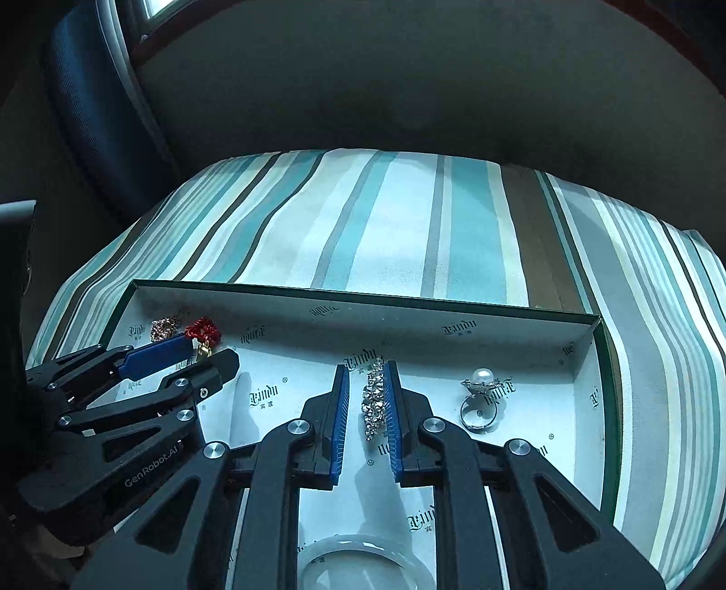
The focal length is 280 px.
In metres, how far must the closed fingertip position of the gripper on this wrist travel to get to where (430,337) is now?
0.041

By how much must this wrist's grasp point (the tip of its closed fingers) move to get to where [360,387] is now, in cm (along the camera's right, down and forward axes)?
(-0.3, 0.8, 1.4)

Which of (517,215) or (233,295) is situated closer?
(233,295)

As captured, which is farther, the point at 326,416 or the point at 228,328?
the point at 228,328

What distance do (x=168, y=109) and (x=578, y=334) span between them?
0.941m

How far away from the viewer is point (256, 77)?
0.419 metres

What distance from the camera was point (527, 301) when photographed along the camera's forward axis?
16.5cm

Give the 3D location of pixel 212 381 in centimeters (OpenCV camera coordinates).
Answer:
(-7.7, 3.9, 12.2)

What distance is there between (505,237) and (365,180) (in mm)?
143

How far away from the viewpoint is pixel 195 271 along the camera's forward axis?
239 mm

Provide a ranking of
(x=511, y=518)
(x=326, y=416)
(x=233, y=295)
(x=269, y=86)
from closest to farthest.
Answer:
(x=511, y=518) < (x=326, y=416) < (x=233, y=295) < (x=269, y=86)

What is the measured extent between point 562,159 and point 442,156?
30.4 cm

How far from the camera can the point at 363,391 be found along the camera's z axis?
5.59 inches

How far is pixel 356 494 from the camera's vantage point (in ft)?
0.369

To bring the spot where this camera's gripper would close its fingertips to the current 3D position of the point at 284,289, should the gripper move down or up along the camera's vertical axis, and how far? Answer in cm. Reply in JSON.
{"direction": "up", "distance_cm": 4.4}

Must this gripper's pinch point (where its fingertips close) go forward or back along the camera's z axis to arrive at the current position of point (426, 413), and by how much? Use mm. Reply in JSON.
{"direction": "back", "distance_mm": 43}

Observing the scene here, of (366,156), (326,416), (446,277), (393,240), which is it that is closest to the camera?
(326,416)

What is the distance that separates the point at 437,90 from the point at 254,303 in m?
0.475

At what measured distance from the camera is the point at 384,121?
0.472 meters

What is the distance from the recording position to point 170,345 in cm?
14.2

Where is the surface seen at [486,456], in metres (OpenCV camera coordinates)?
(0.036, 0.045, 0.067)

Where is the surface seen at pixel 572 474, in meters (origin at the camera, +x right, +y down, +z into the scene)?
(0.109, 0.090, 0.094)

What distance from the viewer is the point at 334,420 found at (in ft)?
0.267

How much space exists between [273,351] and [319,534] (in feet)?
0.359

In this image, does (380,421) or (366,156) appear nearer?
(380,421)

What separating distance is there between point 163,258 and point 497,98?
0.551 m

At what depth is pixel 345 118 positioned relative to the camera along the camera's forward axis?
0.484 m
